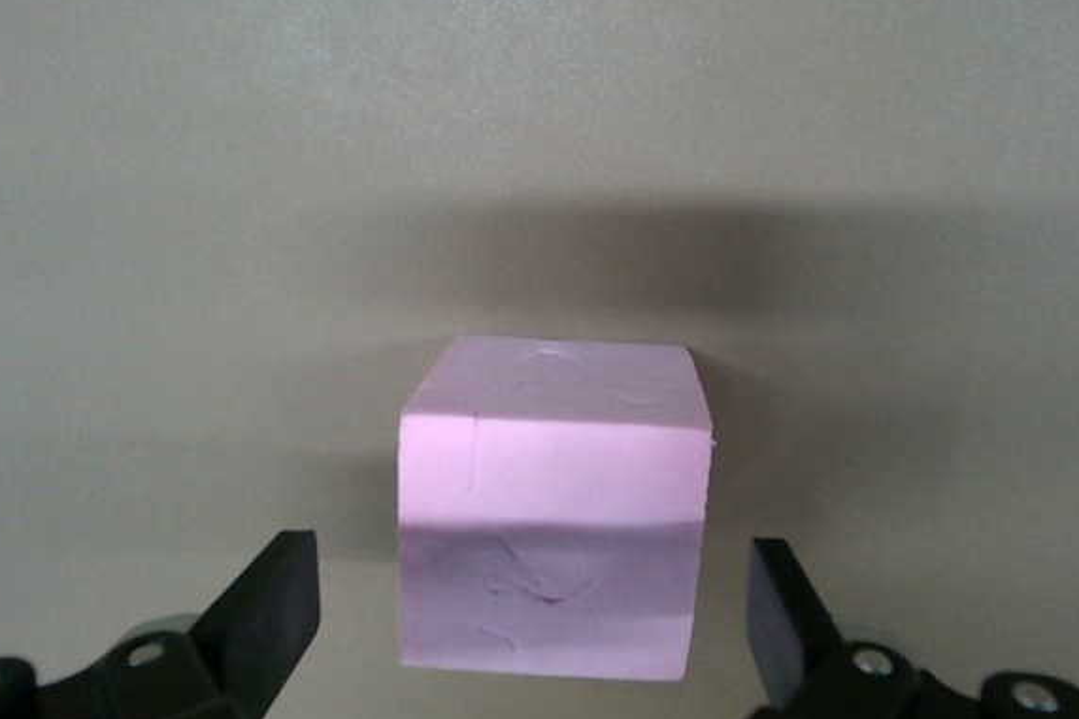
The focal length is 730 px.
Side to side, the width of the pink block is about 62mm.
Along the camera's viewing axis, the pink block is 148mm out.
